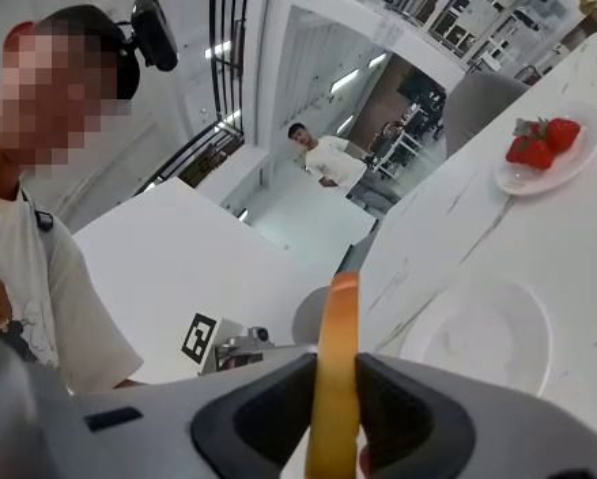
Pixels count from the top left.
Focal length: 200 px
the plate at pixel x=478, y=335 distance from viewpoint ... 4.8 in
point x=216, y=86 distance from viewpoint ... 119.8 in
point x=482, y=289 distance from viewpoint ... 5.6 in
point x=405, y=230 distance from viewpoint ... 16.2 in
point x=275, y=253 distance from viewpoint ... 51.6 in
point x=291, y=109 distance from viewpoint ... 138.4 in
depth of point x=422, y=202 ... 16.1 in
